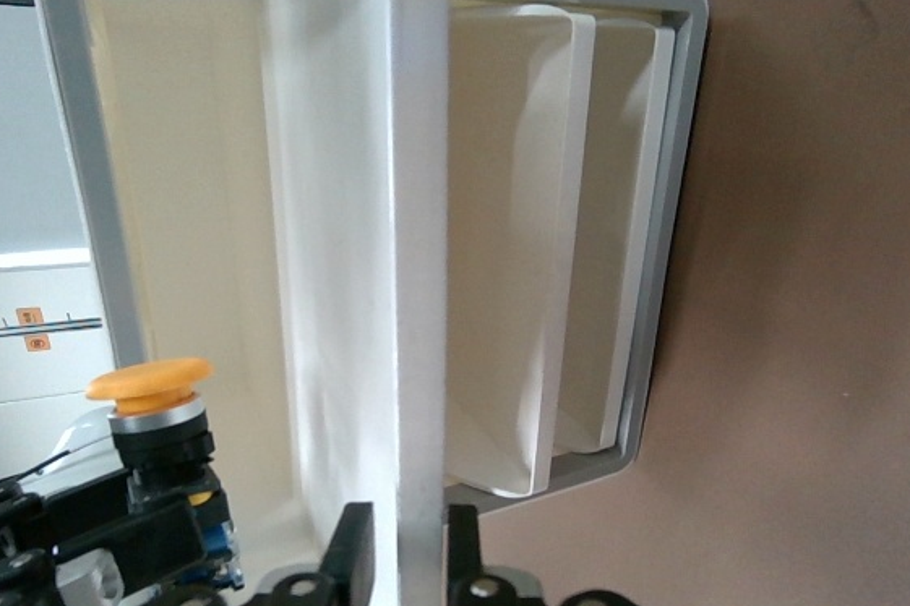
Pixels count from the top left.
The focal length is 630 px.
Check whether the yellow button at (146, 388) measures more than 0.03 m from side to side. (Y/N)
N
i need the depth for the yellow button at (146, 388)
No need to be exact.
21 cm
